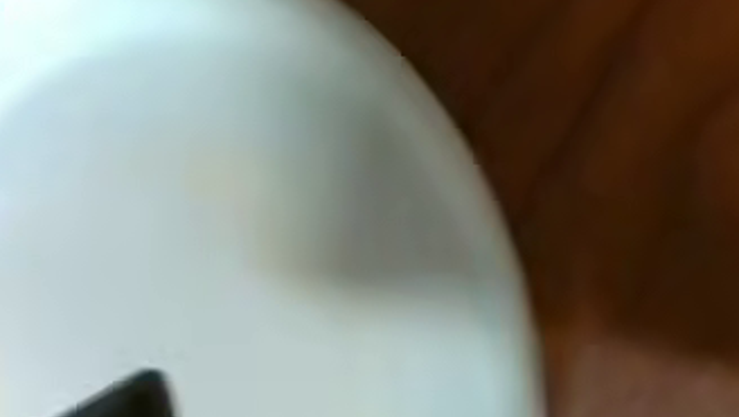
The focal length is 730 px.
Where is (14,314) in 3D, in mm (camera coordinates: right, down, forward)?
(-92, 27, 207)

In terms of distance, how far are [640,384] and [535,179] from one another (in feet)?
0.152

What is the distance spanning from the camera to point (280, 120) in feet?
0.571

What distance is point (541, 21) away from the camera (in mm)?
152

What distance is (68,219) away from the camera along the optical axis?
0.201 meters

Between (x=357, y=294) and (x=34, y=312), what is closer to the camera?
(x=357, y=294)

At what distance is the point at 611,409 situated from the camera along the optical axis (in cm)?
14.3

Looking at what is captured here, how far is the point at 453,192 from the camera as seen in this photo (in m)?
0.151

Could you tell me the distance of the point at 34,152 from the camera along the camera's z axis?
0.677ft

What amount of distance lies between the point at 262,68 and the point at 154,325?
0.224 ft

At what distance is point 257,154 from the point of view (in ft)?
0.581

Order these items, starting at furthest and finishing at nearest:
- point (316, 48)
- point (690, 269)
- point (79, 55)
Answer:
1. point (79, 55)
2. point (316, 48)
3. point (690, 269)

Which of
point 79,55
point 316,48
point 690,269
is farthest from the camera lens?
point 79,55

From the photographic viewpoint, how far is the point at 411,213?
6.23 inches

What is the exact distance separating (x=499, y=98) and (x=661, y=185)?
3.9cm

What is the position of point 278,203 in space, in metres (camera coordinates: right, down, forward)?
(-0.020, -0.001, 0.174)

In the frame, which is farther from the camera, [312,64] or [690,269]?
[312,64]

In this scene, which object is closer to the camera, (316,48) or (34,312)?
(316,48)

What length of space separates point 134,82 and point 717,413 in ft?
0.512

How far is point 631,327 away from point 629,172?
1.23 inches

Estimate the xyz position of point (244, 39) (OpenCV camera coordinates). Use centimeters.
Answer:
(-2.9, -4.0, 17.5)

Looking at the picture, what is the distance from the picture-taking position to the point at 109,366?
193mm

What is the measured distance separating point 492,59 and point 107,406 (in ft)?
0.345
